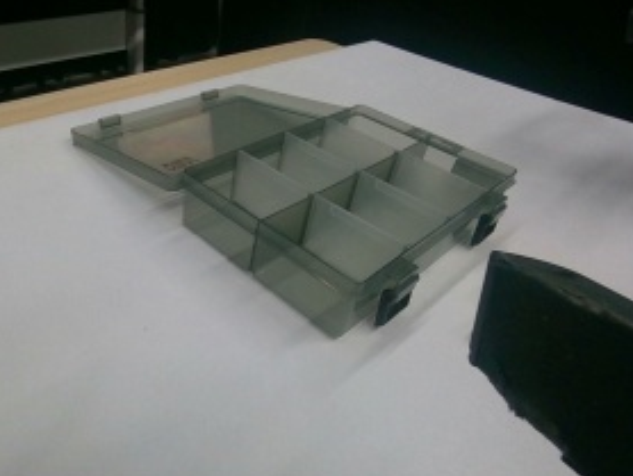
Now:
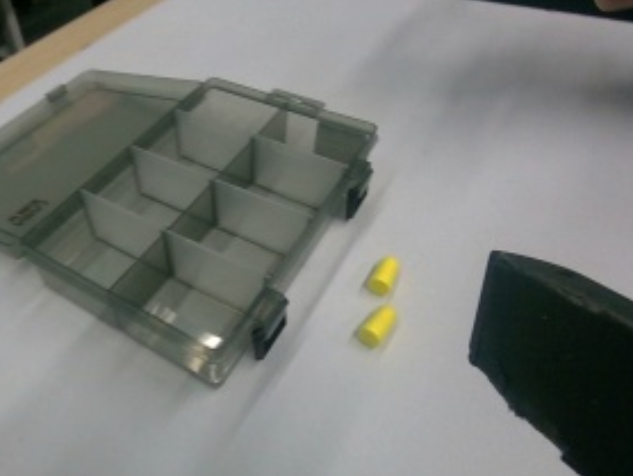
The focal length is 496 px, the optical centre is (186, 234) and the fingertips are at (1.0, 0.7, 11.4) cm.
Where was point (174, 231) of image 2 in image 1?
[322, 195]
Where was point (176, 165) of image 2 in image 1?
[325, 153]
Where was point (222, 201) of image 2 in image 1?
[360, 193]
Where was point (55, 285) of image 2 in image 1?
[194, 225]
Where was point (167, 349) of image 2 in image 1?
[295, 292]
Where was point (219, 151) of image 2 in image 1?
[365, 154]
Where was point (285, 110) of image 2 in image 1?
[425, 143]
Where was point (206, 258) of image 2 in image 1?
[345, 227]
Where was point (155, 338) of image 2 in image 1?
[295, 273]
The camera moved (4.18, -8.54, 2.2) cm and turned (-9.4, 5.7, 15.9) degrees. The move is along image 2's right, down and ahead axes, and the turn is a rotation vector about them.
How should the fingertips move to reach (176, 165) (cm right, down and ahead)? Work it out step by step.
Match in image 1: (325, 153)
Lens distortion: small
Corrected for the turn = (325, 153) rotated by (9.4, -5.7, -15.9) degrees = (239, 40)
Disparity in y = 40 − 165 = -125 px
Pixels from centre = 40 − 234 = -194 px
Depth = (focal length × move down − pixels from centre × move ahead) ÷ disparity = (496 × (-8.54) − (-194) × 2.2) ÷ (-125) = (-4235.84 − (-426.8)) ÷ (-125) = -3809.04 ÷ (-125) = 30.5 cm
Right of the camera = (x − centre x) × depth ÷ focal length = (176 − 186) × 30.5 ÷ 496 = -0.6 cm
Down from the camera = (y − centre y) × depth ÷ focal length = (165 − 234) × 30.5 ÷ 496 = -4.2 cm
From the fingertips = (right, down, depth) − fingertips = (-0.6, -4.2, 30.5) − (1.0, 0.7, 11.4) = (-1.6, -4.9, 19.1) cm
If I closed now, would that point be between the fingertips? no
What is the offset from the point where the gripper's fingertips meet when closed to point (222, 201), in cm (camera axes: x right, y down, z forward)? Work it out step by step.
Match in image 1: (360, 193)
Lens distortion: small
Corrected for the turn = (360, 193) rotated by (9.4, -5.7, -15.9) degrees = (283, 72)
Disparity in y = 72 − 201 = -129 px
Pixels from centre = 72 − 234 = -162 px
Depth = (focal length × move down − pixels from centre × move ahead) ÷ disparity = (496 × (-8.54) − (-162) × 2.2) ÷ (-129) = (-4235.84 − (-356.4)) ÷ (-129) = -3879.44 ÷ (-129) = 30.1 cm
Right of the camera = (x − centre x) × depth ÷ focal length = (222 − 186) × 30.1 ÷ 496 = 2.2 cm
Down from the camera = (y − centre y) × depth ÷ focal length = (201 − 234) × 30.1 ÷ 496 = -2.0 cm
From the fingertips = (right, down, depth) − fingertips = (2.2, -2.0, 30.1) − (1.0, 0.7, 11.4) = (1.2, -2.7, 18.7) cm
If I closed now, would that point be between the fingertips? no
